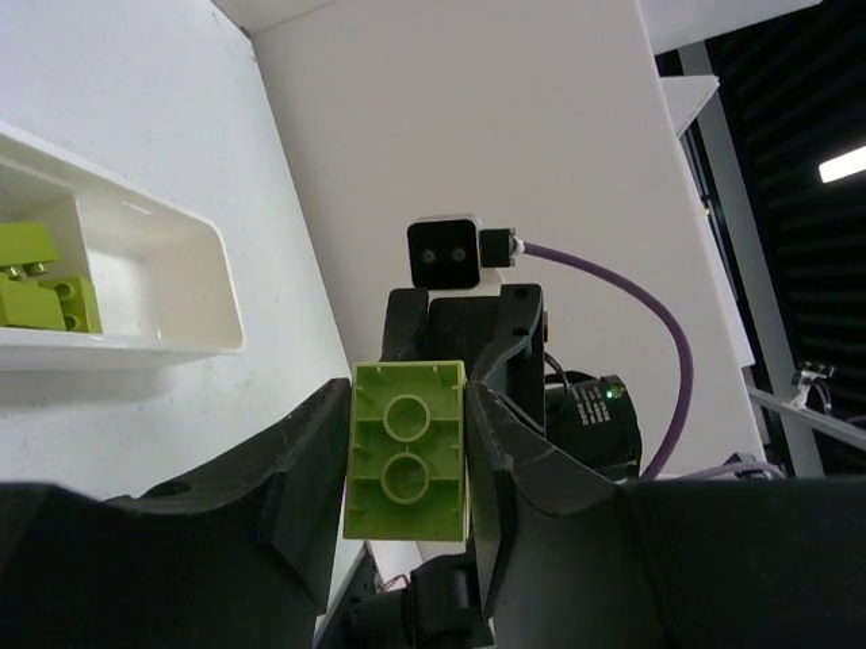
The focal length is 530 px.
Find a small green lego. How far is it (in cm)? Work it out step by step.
Pixel: (407, 472)
Edges: (405, 363), (405, 538)
Span in the image = 538 - 363 = 175 px
Real span ~ 4.6 cm
Distance from the camera = focal length * real span / span in the image = 530 * 4.6 / 175 = 13.9 cm
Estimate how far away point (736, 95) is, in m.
3.410
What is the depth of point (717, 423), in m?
0.749
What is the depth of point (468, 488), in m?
0.136
